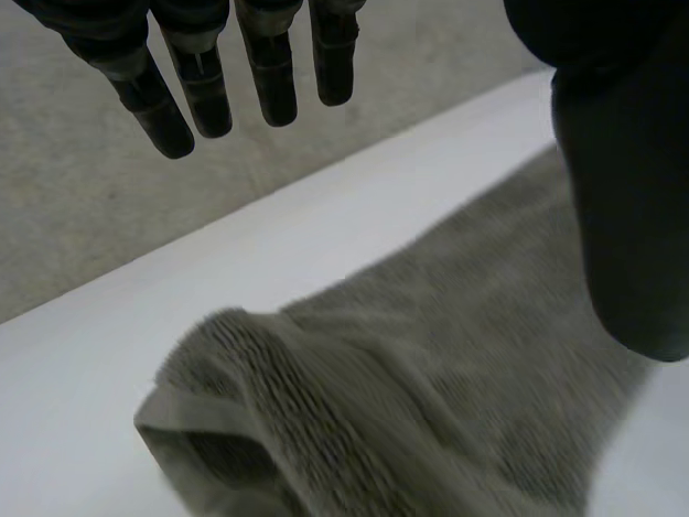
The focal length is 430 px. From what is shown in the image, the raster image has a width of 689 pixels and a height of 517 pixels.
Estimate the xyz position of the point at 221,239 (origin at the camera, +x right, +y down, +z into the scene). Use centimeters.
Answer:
(-17.8, -2.7, 62.4)

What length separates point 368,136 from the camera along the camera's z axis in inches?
31.97

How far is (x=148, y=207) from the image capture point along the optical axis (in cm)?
66.4

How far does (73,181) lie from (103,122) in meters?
0.093

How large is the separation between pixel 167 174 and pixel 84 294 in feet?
0.694

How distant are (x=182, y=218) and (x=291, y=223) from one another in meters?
0.213

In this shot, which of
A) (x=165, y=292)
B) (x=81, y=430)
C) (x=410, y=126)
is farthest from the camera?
(x=410, y=126)

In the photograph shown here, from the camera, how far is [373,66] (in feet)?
2.563

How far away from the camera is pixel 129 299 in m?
0.531

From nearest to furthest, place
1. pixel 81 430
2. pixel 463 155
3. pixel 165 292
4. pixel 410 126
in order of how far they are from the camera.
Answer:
pixel 81 430, pixel 165 292, pixel 463 155, pixel 410 126

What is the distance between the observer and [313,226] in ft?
1.830

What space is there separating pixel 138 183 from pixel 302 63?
32.7 cm

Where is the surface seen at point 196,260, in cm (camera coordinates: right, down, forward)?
(-19.8, 0.3, 58.1)

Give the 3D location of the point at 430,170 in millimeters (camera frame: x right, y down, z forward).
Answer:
(119, -123, 603)

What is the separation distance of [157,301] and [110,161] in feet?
0.844

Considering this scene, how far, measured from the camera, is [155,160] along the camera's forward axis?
0.652 metres

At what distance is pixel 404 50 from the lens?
2.629ft

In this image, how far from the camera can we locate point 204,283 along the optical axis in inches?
19.86

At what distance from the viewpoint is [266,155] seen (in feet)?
2.400

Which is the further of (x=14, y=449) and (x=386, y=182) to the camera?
(x=386, y=182)

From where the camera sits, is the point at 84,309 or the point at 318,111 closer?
the point at 84,309

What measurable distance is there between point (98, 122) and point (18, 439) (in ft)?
1.428

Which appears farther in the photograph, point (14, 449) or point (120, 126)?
point (120, 126)
